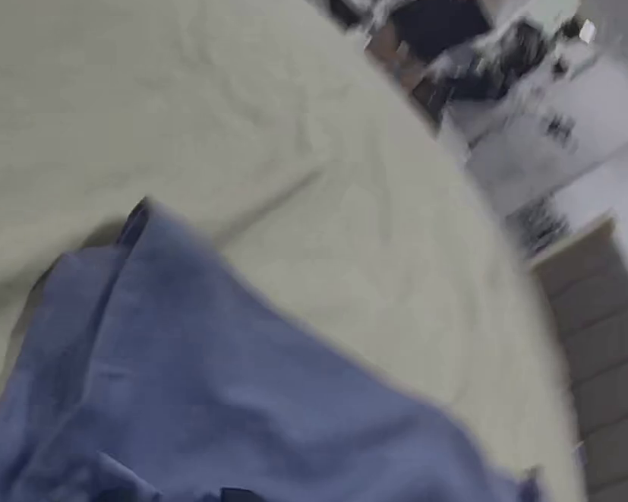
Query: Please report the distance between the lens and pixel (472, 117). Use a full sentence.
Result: Pixel (472, 117) appears at a camera distance of 12.9 ft.
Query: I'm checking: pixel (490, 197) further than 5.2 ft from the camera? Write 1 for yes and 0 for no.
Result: 1
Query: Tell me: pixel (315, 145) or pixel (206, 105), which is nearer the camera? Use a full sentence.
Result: Comparing pixel (315, 145) and pixel (206, 105), the smaller distance from the camera belongs to pixel (206, 105).
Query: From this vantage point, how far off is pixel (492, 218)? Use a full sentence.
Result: Along the camera's viewing axis, pixel (492, 218) is 4.1 ft out.
